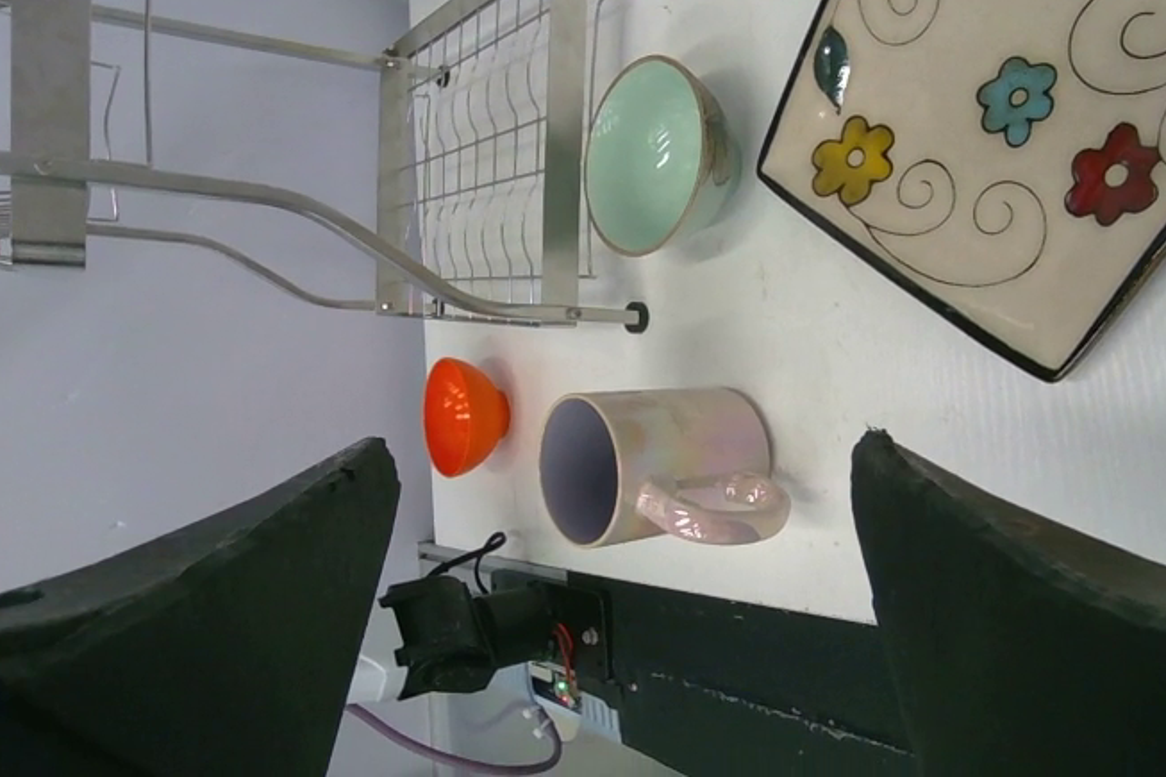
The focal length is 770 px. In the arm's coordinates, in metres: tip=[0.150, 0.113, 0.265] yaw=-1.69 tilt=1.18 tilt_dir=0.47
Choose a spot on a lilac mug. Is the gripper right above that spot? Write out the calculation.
Lilac mug: at (656, 454)
Spot straight below the gripper: (1152, 396)
Gap right in the picture: about -0.200 m
Gap up in the picture: about -0.036 m
Picture right, in the arm's axes = (cos(yaw), sin(yaw)) = (cos(-1.69), sin(-1.69)) = (-0.119, -0.993)
Picture up, in the arm's axes = (-sin(yaw), cos(yaw)) = (0.993, -0.119)
Move = gap right * picture right + gap up * picture up = -0.200 * (-0.119, -0.993) + (-0.036) * (0.993, -0.119) = (-0.012, 0.203) m
Target = tip + move = (0.150, 0.113) + (-0.012, 0.203) = (0.138, 0.316) m
Length of the move = sqrt((-0.012)^2 + 0.203^2) = 0.203 m
Lined up (within 0.02 m)? 0.203 >= 0.02, so no
